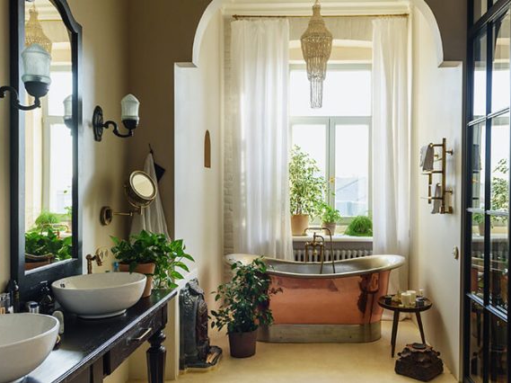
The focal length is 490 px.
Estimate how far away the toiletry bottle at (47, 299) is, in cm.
213.9
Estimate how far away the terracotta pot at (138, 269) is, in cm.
265.6
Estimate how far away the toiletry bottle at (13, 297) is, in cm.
198.0
